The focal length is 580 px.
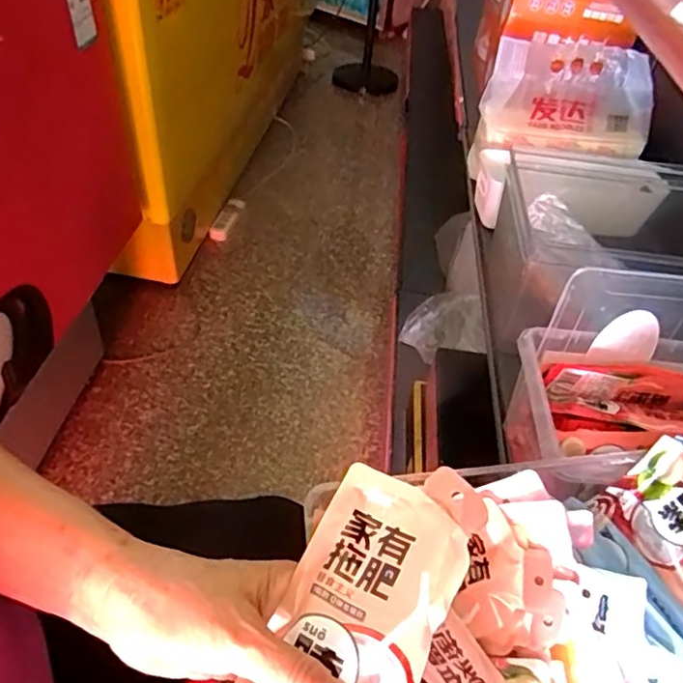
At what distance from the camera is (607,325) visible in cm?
52.1

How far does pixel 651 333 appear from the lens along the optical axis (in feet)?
1.73

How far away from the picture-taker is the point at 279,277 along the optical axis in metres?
1.61

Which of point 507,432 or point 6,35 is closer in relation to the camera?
point 507,432

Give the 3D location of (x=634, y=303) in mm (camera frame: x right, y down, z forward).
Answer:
(251, -32, 507)

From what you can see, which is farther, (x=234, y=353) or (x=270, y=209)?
(x=270, y=209)

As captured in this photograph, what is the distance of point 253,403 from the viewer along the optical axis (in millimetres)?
1274

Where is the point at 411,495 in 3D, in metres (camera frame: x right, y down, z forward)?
(0.035, 0.077, 0.288)

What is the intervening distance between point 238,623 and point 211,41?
1671 millimetres

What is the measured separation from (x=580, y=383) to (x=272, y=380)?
888mm

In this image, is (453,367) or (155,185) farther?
(155,185)

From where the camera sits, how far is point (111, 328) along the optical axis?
1.44 meters

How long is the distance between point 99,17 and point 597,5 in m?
0.88

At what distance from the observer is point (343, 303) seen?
5.096 feet

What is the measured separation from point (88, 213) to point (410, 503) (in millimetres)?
906

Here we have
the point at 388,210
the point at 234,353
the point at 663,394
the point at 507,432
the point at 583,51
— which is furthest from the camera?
the point at 388,210

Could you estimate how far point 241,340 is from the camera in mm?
1412

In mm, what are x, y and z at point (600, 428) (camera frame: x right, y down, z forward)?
(210, 71, 474)

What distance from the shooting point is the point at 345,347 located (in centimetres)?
142.8

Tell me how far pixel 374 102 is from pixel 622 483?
8.316 ft

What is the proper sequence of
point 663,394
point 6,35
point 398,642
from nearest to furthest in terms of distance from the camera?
point 398,642 < point 663,394 < point 6,35

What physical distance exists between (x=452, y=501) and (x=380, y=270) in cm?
138.7

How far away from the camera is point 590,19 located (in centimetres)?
110.2
